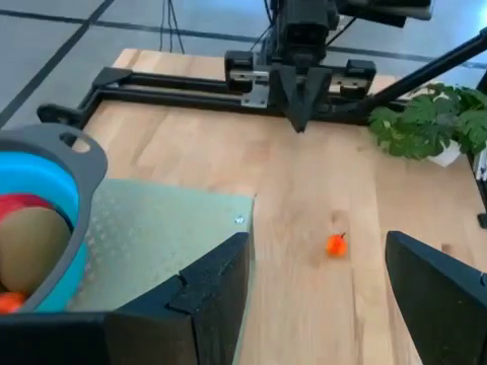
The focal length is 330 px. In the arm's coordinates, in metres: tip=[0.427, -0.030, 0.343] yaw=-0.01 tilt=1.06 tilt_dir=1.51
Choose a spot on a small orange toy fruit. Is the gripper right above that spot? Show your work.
Small orange toy fruit: at (336, 244)
Spot straight below the gripper: below the picture
Error right in the picture ≈ 0.088 m
Error up in the picture ≈ 0.187 m
Picture right, in the arm's axes = (cos(yaw), sin(yaw)) = (cos(-0.01), sin(-0.01)) = (1.000, -0.010)
Picture up, in the arm's axes = (-sin(yaw), cos(yaw)) = (0.010, 1.000)
Move = error right * picture right + error up * picture up = 0.088 * (1.000, -0.010) + 0.187 * (0.010, 1.000) = (0.090, 0.186) m
Target = tip + move = (0.427, -0.030) + (0.090, 0.186) = (0.517, 0.156) m
Distance to move = sqrt(0.090^2 + 0.186^2) = 0.207 m
Lined up (within 0.02 m)? 0.207 >= 0.02, so no
